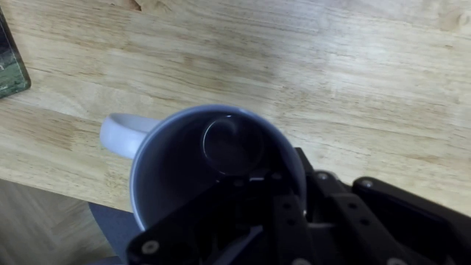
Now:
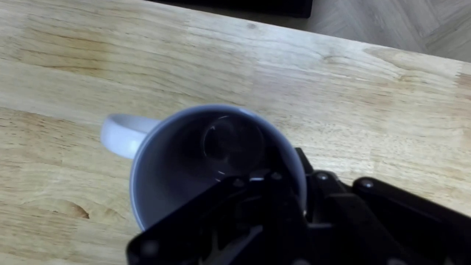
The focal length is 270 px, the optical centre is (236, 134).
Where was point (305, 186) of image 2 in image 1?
on the gripper
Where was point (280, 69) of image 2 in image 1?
out of view
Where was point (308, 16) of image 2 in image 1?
out of view
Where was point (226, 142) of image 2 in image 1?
moved
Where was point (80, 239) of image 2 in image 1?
[133, 30]
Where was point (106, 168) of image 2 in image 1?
out of view
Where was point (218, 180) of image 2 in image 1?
moved
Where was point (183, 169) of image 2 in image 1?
moved
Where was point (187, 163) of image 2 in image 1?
moved
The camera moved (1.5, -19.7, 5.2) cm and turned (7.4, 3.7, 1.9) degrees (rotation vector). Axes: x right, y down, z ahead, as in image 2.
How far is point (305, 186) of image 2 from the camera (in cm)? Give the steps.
Same point in image 1: it moves with the camera, so can't triangulate
Depth by eye ≈ 13.4 cm
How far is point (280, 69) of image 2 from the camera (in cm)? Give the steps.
Same point in image 1: out of view, so can't triangulate
Depth by eye ≈ 28.0 cm
